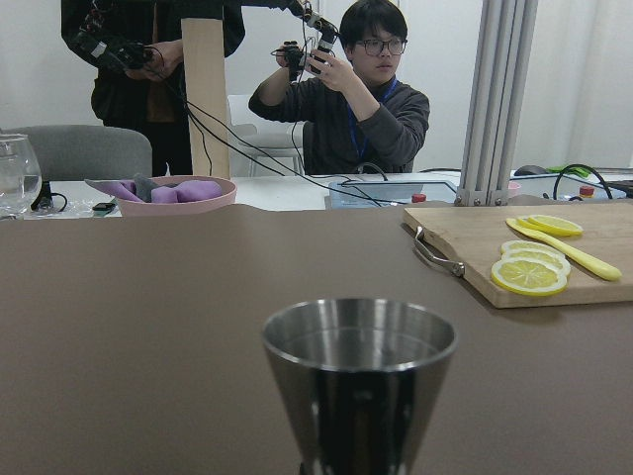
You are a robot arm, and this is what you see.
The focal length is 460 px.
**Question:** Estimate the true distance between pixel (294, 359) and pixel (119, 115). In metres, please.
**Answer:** 1.512 m

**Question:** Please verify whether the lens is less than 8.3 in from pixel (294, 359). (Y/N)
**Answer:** Y

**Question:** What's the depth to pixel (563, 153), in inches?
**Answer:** 96.6 in

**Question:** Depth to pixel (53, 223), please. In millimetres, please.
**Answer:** 571 mm

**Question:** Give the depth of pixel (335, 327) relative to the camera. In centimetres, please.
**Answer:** 21.2 cm

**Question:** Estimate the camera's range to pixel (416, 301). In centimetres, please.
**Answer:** 39.2 cm

